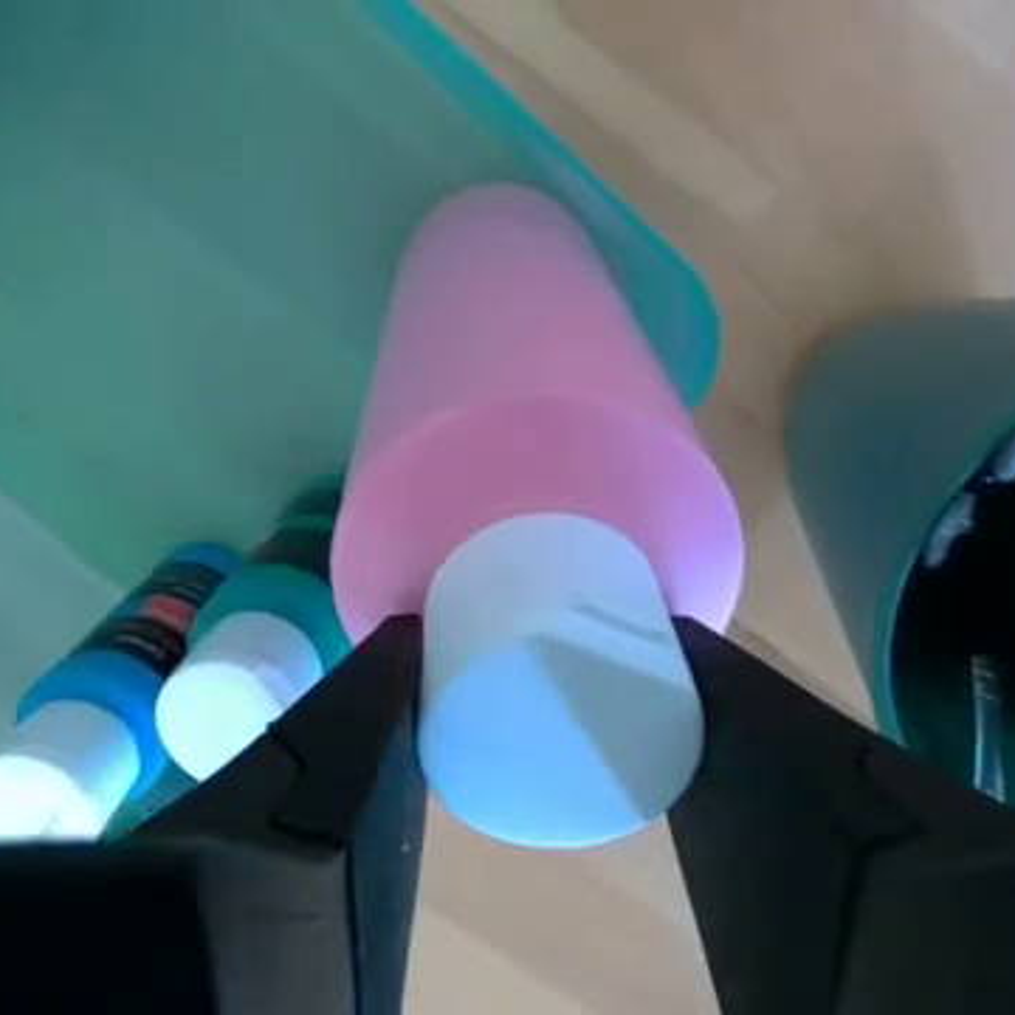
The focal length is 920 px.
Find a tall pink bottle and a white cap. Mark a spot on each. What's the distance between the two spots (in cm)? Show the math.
Tall pink bottle: at (539, 525), depth ≈ 9.6 cm
White cap: at (559, 709), depth ≈ 8.3 cm
Difference in the image plane ≈ 1.6 cm
Depth difference = 9.6 - 8.3 = 1.3 cm
Distance = √(difference in the image plane² + depth difference²) = √(1.6² + 1.3²) = 2.1 cm
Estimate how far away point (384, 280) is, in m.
0.233
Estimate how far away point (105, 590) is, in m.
0.271
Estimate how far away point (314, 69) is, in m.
0.218
